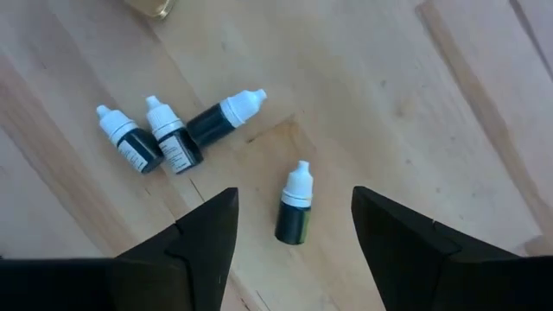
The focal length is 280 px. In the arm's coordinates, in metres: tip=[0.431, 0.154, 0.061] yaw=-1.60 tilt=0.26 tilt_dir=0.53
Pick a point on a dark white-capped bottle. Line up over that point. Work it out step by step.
Dark white-capped bottle: pixel (294, 207)
Going straight down, the gripper lands at: (307, 172)
Error right in the picture: about -0.006 m
Error up in the picture: about -0.020 m
Picture right, in the arm's axes = (cos(yaw), sin(yaw)) = (cos(-1.60), sin(-1.60)) = (-0.029, -1.000)
Picture up, in the arm's axes = (-sin(yaw), cos(yaw)) = (1.000, -0.029)
Move = error right * picture right + error up * picture up = -0.006 * (-0.029, -1.000) + (-0.020) * (1.000, -0.029) = (-0.020, 0.007) m
Target = tip + move = (0.431, 0.154) + (-0.020, 0.007) = (0.411, 0.161) m
Distance to move = sqrt((-0.020)^2 + 0.007^2) = 0.021 m
Lined up before the move (within 0.02 m)? 0.021 >= 0.02, so no
